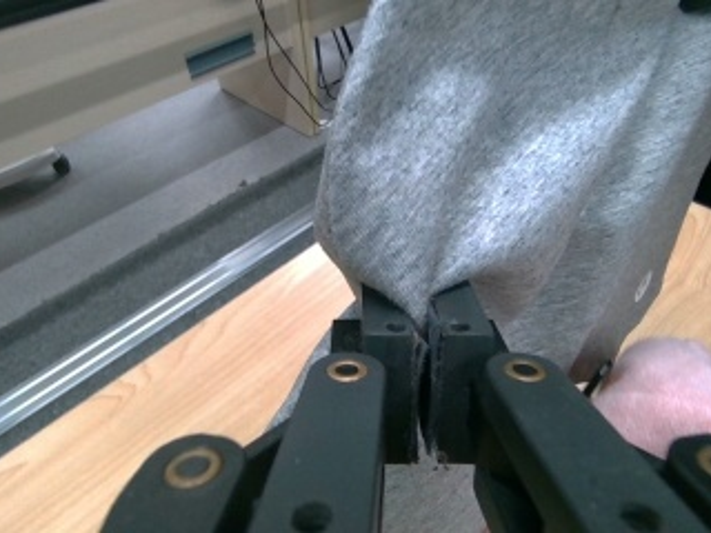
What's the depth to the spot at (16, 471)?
0.328 m
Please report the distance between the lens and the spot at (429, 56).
0.090 m
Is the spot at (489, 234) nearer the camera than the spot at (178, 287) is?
Yes
